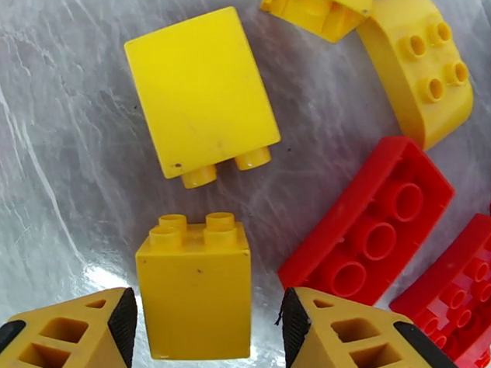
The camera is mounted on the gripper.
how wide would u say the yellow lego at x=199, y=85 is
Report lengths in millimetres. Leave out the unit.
31

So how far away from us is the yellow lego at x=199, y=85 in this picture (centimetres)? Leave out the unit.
8.4

